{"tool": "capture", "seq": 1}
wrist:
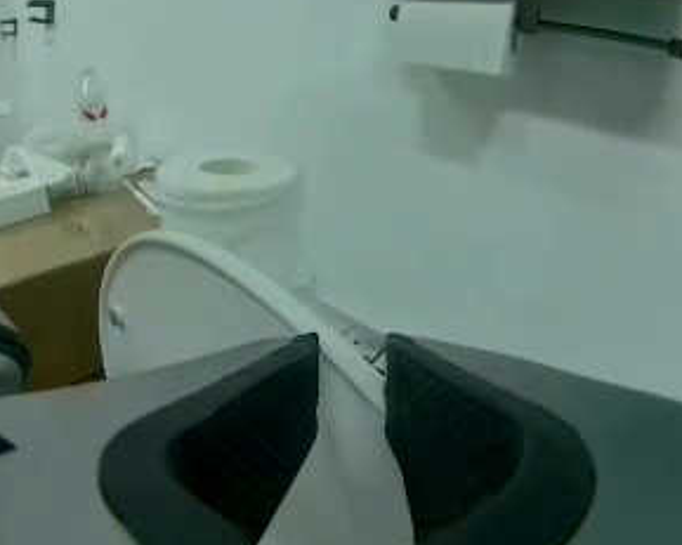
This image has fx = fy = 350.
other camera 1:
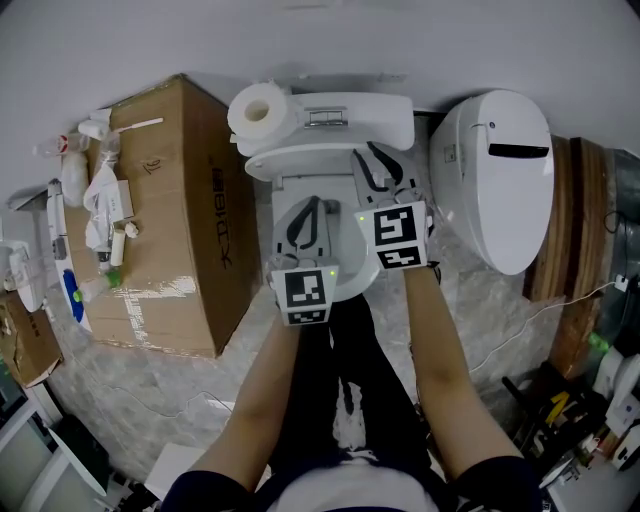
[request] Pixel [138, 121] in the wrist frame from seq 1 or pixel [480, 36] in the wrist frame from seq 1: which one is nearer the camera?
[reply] pixel [480, 36] in the wrist frame from seq 1
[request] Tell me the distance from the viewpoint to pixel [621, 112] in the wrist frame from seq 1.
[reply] 24.6 centimetres
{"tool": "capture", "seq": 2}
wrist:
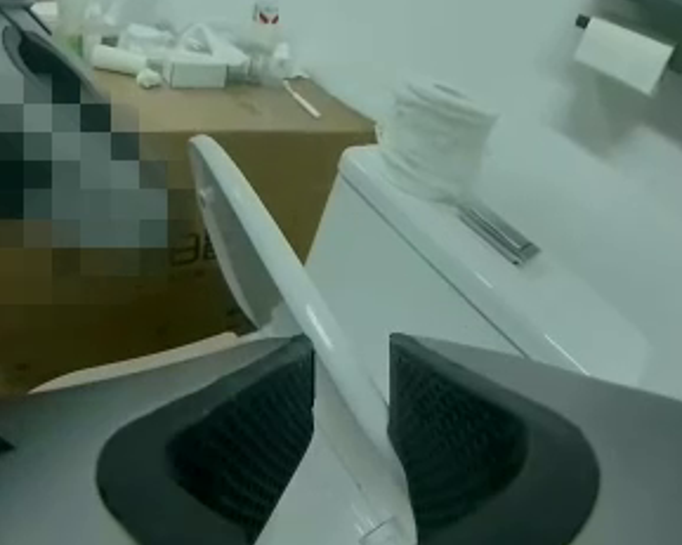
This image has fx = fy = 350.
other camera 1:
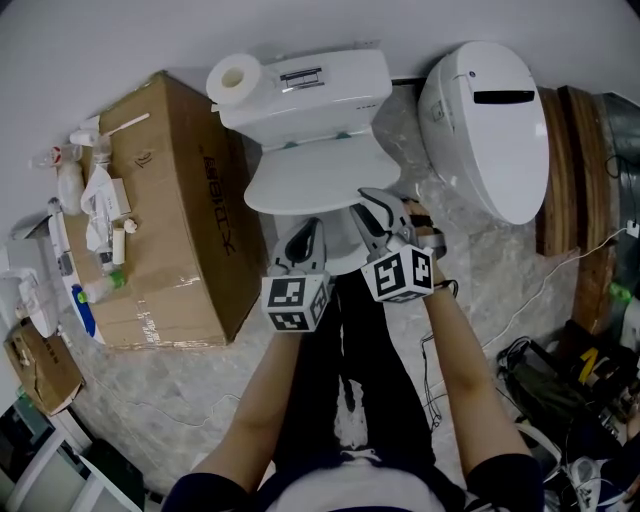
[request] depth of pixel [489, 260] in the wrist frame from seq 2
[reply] 29.7 centimetres
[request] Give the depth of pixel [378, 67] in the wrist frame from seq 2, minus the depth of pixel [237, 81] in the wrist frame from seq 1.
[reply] 13.3 centimetres
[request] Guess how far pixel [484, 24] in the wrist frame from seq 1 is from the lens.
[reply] 22.3 centimetres
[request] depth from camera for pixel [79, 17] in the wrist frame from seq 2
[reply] 44.0 centimetres
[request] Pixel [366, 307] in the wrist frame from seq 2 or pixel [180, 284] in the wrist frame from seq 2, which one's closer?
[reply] pixel [366, 307] in the wrist frame from seq 2
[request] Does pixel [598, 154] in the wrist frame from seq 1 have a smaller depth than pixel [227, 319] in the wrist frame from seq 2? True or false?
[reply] true
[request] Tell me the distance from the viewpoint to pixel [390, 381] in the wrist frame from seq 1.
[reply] 11.4 centimetres
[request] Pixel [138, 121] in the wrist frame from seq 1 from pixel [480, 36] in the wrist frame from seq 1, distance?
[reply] 79.3 centimetres
